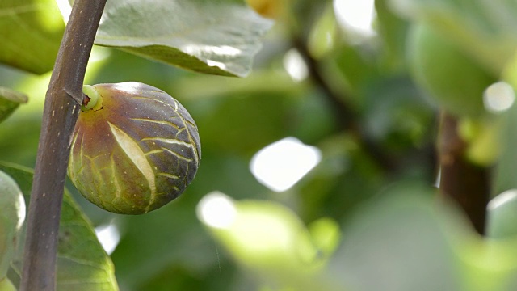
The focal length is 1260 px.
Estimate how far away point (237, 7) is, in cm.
49.4
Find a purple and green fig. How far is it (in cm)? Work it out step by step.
Location: (132, 148)
Edges: (116, 83), (149, 211)
Size in the image = sqrt((149 - 116)^2 + (211 - 83)^2) = 132 px
True size: about 4.5 cm
Distance from the camera = focal length * true size / size in the image = 1260 * 4.5 / 132 = 43.0 cm
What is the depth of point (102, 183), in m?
0.430
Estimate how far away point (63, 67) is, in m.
0.392
